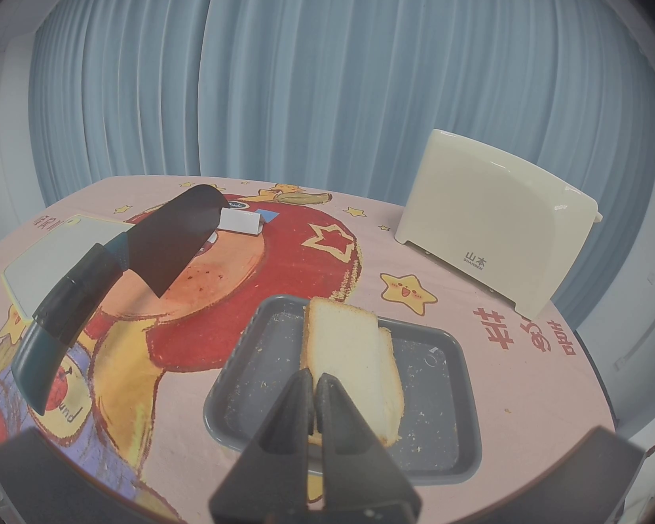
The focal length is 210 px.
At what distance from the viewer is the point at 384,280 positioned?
0.695ft

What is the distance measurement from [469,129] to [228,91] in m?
1.069

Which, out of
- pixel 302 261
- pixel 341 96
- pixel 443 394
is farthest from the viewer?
pixel 341 96

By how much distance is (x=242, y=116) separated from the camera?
757 millimetres

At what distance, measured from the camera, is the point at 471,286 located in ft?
0.751

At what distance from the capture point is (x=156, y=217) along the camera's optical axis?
13.3cm

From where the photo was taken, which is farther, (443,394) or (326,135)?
(326,135)

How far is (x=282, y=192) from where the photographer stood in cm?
39.5

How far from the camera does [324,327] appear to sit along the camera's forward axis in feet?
0.341

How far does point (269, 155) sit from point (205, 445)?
3.326ft

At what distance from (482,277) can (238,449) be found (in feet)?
0.932

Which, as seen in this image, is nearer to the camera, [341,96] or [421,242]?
[421,242]

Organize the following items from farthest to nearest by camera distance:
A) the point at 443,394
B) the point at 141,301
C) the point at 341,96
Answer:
the point at 341,96
the point at 141,301
the point at 443,394

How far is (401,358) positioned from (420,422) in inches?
1.83

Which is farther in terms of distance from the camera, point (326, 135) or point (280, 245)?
point (326, 135)

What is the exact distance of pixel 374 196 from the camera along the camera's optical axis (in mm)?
905

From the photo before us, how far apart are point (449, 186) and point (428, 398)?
219 millimetres

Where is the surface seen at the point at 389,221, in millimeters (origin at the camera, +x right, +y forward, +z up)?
(108, 351, 71)

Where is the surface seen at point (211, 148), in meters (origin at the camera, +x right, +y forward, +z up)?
(-0.551, 0.834, 0.557)

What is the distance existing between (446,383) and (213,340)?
0.167 metres

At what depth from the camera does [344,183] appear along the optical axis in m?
0.887

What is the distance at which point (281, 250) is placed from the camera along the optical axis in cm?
22.9

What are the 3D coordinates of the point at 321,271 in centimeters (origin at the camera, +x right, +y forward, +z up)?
(-0.6, 20.9, -1.0)
